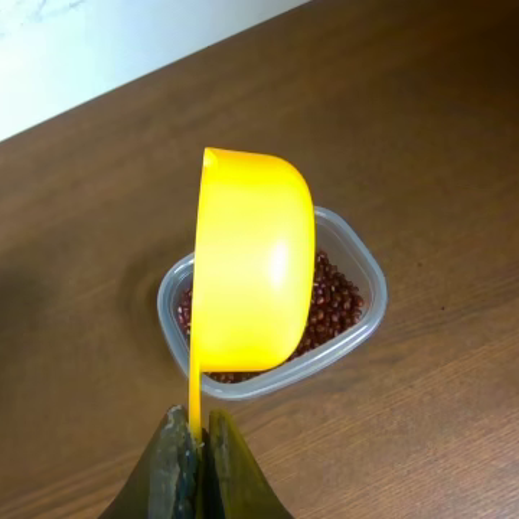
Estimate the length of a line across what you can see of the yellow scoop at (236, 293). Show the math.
Physical size ≈ 2.6 cm
Endpoints: (194, 292), (309, 297)
Apparent size = sqrt((309 - 194)^2 + (297 - 292)^2) = 115 px
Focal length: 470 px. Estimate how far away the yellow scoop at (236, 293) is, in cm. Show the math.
Depth = focal length * physical size / apparent size = 470 * 2.6 / 115 = 10.6 cm
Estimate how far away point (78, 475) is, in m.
0.38
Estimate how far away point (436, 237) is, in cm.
42.1
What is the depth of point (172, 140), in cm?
52.0
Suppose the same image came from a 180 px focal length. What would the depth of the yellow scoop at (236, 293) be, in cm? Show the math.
Depth = focal length * physical size / apparent size = 180 * 2.6 / 115 = 4.1 cm
